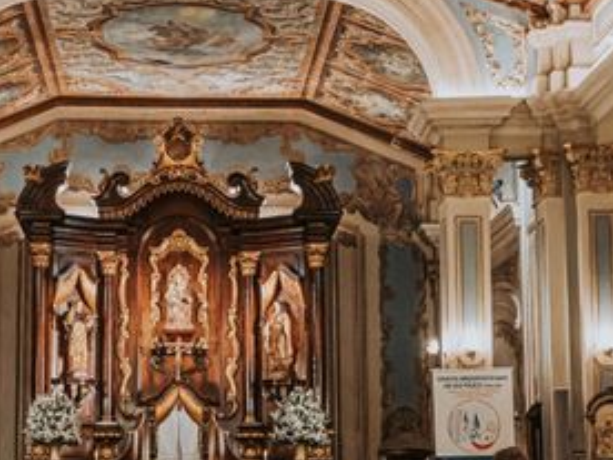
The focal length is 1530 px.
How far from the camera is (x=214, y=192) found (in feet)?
71.8

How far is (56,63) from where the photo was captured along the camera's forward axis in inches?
802

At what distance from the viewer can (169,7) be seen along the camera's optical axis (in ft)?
60.0

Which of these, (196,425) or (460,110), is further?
(196,425)

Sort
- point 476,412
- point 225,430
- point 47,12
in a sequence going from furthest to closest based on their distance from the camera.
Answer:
point 225,430, point 47,12, point 476,412

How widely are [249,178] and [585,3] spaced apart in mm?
7764

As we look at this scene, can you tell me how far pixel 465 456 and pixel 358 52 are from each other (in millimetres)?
6969

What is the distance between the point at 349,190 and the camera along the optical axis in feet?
76.2

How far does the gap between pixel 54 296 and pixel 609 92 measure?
375 inches

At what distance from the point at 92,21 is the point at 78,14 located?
33 cm

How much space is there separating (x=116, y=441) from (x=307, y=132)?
553 cm

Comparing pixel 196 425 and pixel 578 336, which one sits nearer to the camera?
pixel 578 336

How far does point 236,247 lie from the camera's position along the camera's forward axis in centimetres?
2216

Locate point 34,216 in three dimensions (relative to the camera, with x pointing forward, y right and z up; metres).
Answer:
(21.32, -3.82, 0.19)

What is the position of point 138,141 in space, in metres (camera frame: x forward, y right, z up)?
(23.02, -2.52, 1.34)

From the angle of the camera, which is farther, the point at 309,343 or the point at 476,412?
the point at 309,343

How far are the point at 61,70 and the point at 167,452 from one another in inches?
215

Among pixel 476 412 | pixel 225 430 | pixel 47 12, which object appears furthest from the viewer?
pixel 225 430

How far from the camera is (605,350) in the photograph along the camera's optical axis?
15.0 m

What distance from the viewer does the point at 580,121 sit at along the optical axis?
51.2 ft

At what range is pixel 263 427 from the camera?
831 inches

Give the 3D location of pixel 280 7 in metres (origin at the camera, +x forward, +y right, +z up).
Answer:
(18.25, -0.31, 2.61)

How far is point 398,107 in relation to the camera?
21.0 meters
